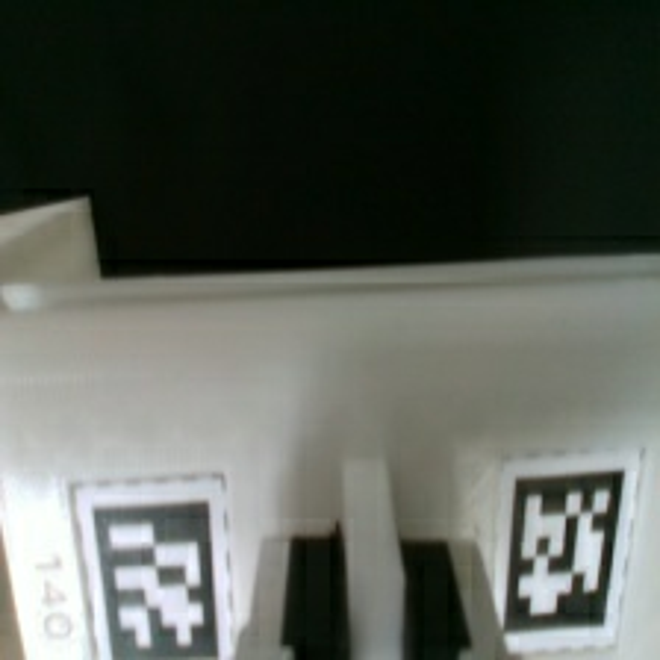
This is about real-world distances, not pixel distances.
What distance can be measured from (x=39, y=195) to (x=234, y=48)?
58mm

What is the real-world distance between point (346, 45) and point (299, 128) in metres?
0.018

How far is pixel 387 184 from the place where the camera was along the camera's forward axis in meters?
0.134

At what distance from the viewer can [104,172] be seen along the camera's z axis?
12.8 centimetres

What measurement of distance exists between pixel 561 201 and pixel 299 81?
0.260ft

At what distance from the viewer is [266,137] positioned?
12.9 cm

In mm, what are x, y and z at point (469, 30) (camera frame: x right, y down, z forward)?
(37, -46, 129)

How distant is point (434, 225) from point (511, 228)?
0.023 m

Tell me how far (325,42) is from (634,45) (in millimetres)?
88

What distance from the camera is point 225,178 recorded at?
13.0 cm

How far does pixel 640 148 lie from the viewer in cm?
13.7

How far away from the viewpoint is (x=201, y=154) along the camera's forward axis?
12.9 cm

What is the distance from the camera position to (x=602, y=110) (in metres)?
0.134

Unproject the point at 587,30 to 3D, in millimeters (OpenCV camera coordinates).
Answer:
(71, -46, 131)

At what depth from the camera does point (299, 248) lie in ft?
0.442

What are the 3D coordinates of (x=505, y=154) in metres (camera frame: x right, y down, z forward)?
(0.049, -0.028, 0.135)

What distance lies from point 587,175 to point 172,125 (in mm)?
119

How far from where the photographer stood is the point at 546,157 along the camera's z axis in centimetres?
13.6
